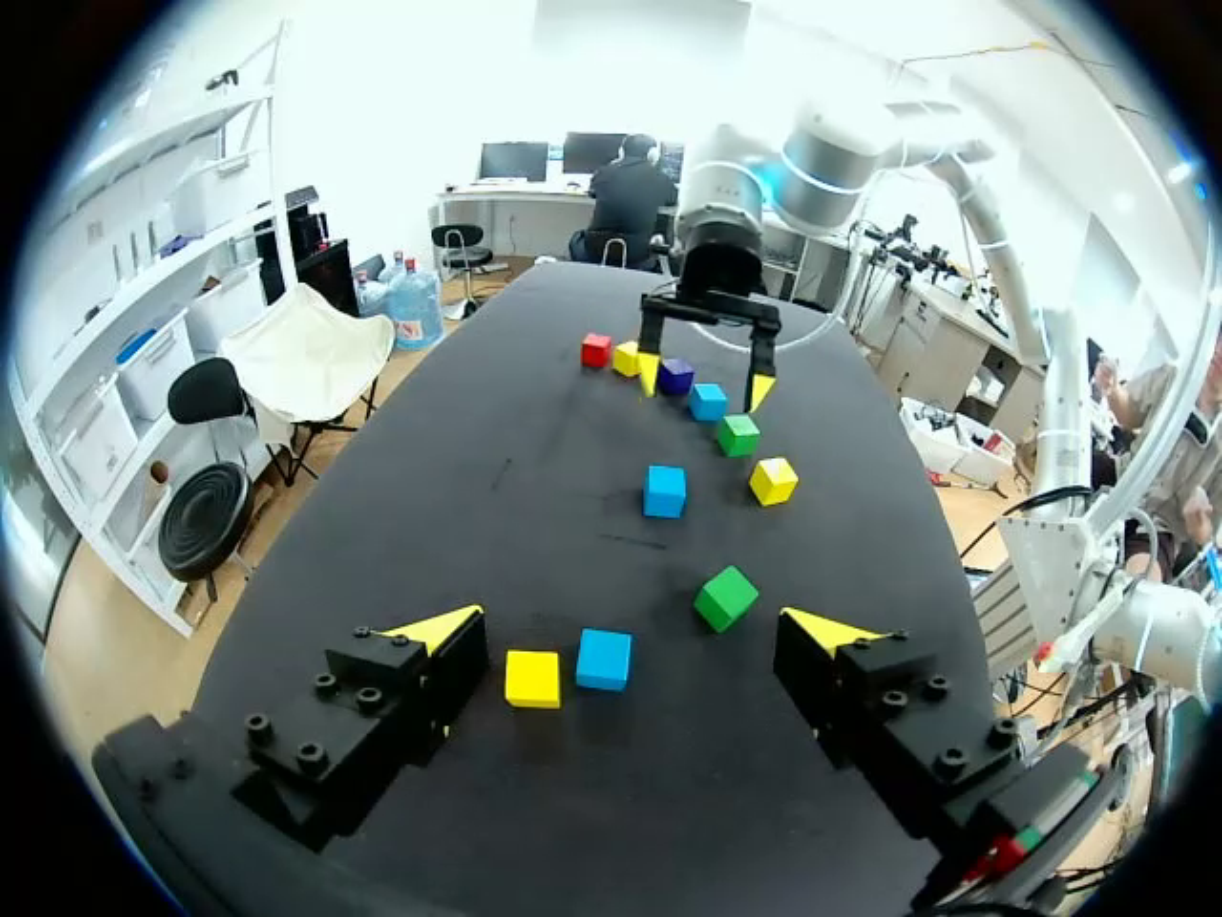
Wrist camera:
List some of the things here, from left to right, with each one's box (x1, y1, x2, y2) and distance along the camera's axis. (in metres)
large water bottle: [386, 260, 443, 350], 1.713 m
black office chair: [432, 224, 493, 319], 1.820 m
computer monitor: [479, 141, 548, 181], 2.402 m
yellow cube: [504, 650, 561, 709], 0.205 m
computer monitor: [563, 132, 626, 174], 2.294 m
blue cube: [577, 629, 632, 692], 0.220 m
red cube: [580, 332, 613, 369], 0.478 m
yellow cube: [613, 340, 640, 378], 0.473 m
blue cube: [643, 466, 685, 518], 0.323 m
purple cube: [659, 359, 695, 395], 0.452 m
blue cube: [689, 384, 727, 422], 0.420 m
green cube: [695, 565, 758, 632], 0.258 m
green cube: [716, 415, 760, 457], 0.382 m
yellow cube: [748, 457, 798, 506], 0.342 m

